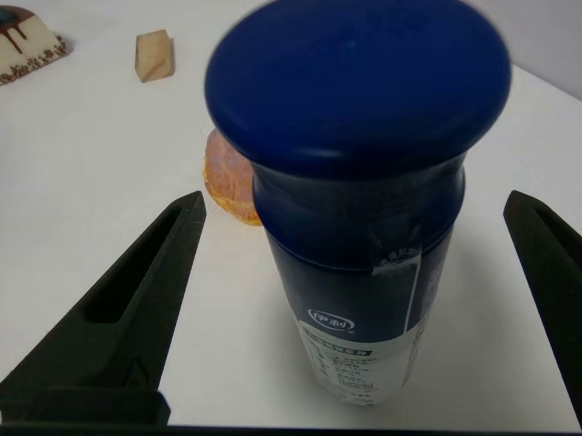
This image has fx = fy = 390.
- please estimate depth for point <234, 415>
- ~8 inches.
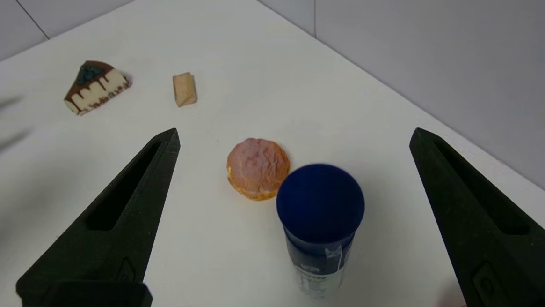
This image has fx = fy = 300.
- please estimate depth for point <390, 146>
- ~16 inches.
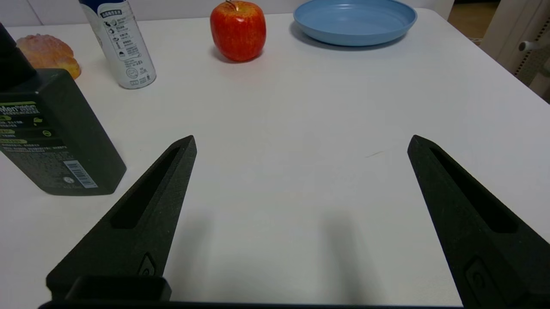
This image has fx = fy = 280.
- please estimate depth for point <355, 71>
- ~15 inches.
